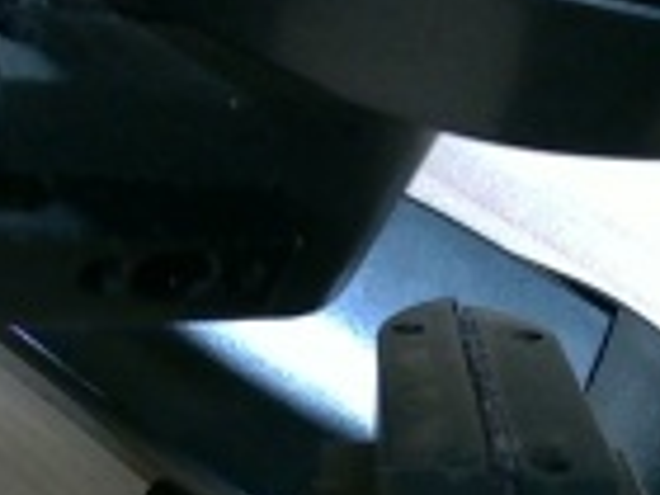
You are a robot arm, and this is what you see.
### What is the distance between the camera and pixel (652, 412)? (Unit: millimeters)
104

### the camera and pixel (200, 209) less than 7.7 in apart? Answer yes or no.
Yes.

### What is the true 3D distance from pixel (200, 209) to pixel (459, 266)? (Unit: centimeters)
4.7

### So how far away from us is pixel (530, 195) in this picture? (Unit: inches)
6.0

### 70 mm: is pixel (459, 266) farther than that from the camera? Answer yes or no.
Yes.

